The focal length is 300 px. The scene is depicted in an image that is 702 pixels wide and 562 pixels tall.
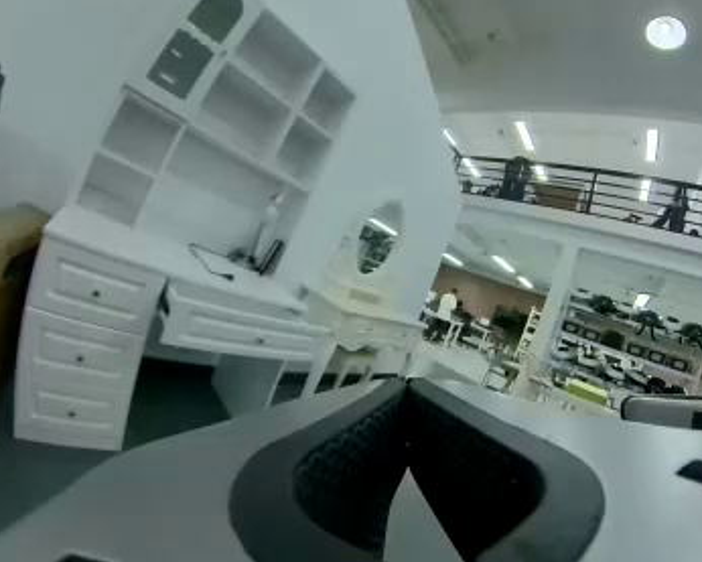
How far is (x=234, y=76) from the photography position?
121.8cm

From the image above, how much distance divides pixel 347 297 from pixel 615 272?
431.1 cm

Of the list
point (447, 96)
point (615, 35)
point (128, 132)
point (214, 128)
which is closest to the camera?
point (128, 132)

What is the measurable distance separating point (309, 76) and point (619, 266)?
191.53 inches

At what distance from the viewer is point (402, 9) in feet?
5.596

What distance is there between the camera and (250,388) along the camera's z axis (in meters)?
1.537

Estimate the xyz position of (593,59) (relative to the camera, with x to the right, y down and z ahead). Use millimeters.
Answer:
(4088, -3703, 3333)

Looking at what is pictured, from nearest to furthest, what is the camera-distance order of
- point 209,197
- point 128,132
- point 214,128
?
point 128,132 → point 214,128 → point 209,197

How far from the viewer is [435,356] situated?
603.5 cm

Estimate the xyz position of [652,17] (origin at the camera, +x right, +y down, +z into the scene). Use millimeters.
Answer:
(4412, -3811, 2109)

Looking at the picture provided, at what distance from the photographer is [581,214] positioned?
3.442 m

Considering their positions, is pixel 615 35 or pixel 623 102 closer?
pixel 615 35

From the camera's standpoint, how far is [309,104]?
5.253ft

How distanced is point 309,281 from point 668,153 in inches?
284.34

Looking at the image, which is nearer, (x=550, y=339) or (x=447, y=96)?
(x=550, y=339)

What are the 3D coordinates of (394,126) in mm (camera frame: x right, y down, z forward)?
(305, -1154, 2083)

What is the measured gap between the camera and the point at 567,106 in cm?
401.0

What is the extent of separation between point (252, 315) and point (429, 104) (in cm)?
221.4

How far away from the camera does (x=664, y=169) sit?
407.2cm

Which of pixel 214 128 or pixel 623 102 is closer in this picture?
pixel 214 128

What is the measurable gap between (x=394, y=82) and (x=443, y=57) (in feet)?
14.526

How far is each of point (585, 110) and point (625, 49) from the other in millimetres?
1302

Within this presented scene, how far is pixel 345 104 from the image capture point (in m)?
1.582
